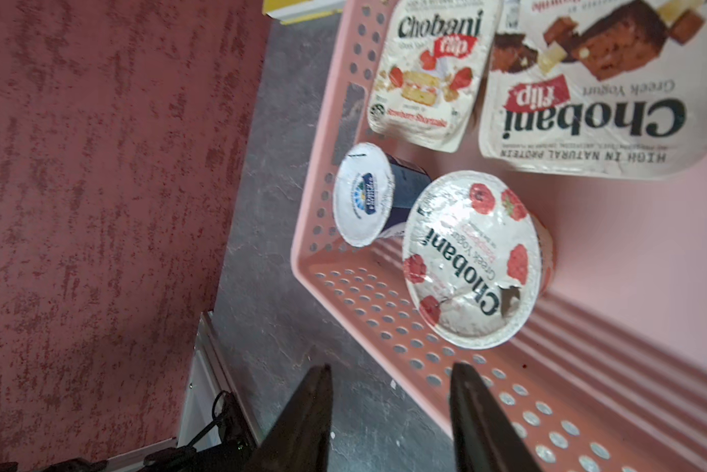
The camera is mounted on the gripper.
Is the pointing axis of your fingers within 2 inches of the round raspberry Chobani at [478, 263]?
No.
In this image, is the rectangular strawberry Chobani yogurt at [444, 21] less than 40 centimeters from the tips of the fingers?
Yes.
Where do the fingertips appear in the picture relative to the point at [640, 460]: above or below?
Above.
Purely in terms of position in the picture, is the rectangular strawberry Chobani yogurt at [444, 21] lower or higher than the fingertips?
Higher.
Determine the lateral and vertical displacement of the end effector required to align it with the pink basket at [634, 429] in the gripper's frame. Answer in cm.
Right 13.0 centimeters, down 9.7 centimeters.
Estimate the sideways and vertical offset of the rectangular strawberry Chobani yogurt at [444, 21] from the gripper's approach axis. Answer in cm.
Right 4.1 centimeters, up 7.9 centimeters.
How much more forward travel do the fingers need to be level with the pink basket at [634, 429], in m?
0.047 meters.
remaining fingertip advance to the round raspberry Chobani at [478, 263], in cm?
10.3 centimeters.
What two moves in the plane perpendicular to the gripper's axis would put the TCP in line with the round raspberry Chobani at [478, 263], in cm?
Right 5.4 centimeters, down 4.0 centimeters.
